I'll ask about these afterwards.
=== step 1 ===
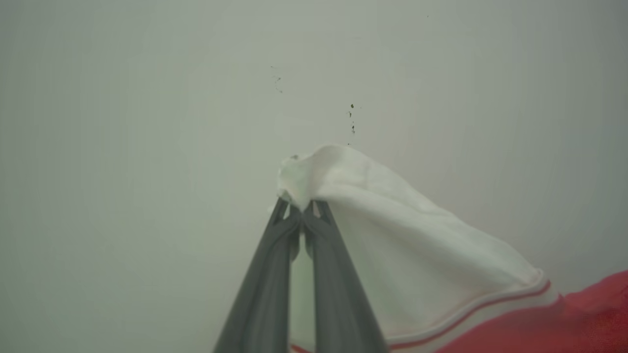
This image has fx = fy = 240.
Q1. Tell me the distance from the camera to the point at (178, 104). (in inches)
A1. 16.8 in

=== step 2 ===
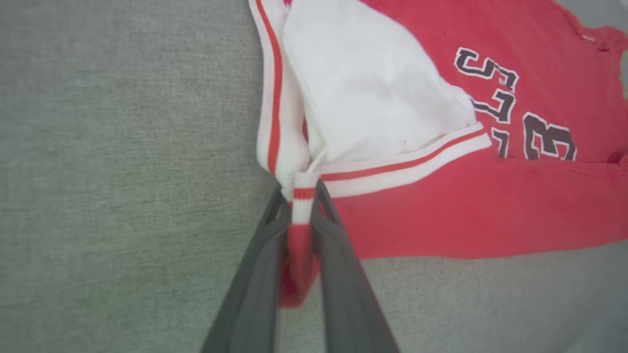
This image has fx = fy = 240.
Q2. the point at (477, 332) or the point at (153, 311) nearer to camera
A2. the point at (153, 311)

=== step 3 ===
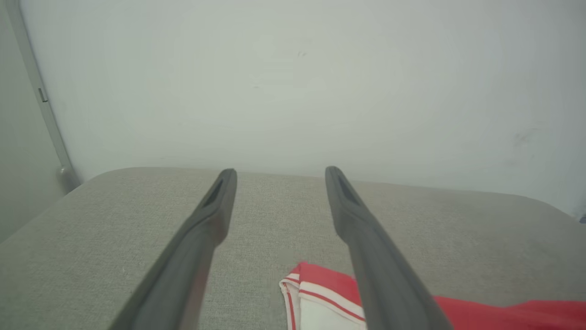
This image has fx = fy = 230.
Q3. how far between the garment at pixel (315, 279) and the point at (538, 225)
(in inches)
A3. 19.4 in

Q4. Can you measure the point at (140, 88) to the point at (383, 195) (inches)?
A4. 25.6 in

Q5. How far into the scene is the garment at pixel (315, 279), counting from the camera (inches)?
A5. 10.4 in

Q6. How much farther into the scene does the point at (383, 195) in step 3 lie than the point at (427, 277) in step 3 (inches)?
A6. 7.1 in

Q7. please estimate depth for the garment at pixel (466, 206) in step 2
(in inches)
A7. 6.4 in

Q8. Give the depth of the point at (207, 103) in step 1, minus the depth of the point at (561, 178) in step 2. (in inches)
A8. 9.5 in

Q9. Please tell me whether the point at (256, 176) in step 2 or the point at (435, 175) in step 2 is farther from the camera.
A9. the point at (435, 175) in step 2

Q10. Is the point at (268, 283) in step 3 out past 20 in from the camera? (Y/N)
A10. N

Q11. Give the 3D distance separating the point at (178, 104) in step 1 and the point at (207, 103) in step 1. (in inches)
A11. 1.9 in

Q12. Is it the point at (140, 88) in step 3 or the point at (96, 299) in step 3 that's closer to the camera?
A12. the point at (96, 299) in step 3

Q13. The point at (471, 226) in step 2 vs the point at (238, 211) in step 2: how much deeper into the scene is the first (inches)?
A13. 1.7 in

